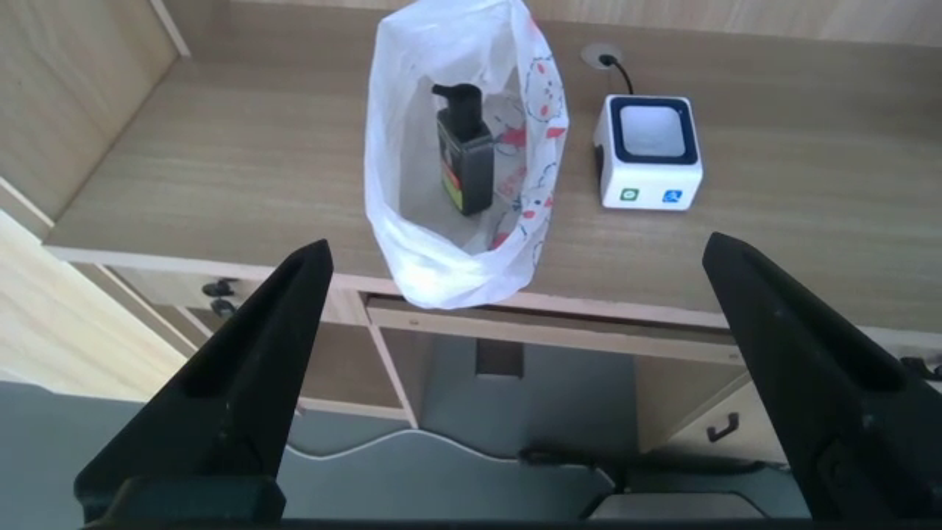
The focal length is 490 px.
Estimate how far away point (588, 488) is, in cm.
105.3
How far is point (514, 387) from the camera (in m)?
1.17
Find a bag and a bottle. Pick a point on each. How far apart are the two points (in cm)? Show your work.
Bag: pixel (462, 258), depth ≈ 39.9 cm
Bottle: pixel (465, 142), depth ≈ 45.0 cm
Offset across the image ≈ 10.9 cm
Depth offset = 45.0 − 39.9 = 5.1 cm
Straight-line distance = √(offset across the image² + depth offset²) = √(10.9² + 5.1²) = 12.0 cm
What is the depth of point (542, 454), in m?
1.09
